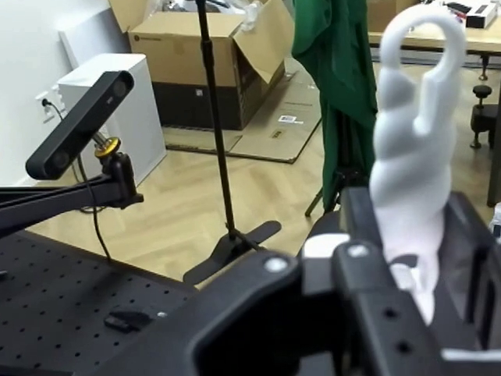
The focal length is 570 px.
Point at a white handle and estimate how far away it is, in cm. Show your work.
Position in the image: (412, 164)
Endpoints: (375, 158), (450, 166)
Apparent size = √((450 - 375)² + (166 - 158)²) = 75 px
Physical size ≈ 2.1 cm
Depth = focal length × physical size / apparent size = 570 × 2.1 / 75 = 16.0 cm
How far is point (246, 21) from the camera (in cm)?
272.9
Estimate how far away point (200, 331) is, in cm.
9.8
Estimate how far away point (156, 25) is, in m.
2.786
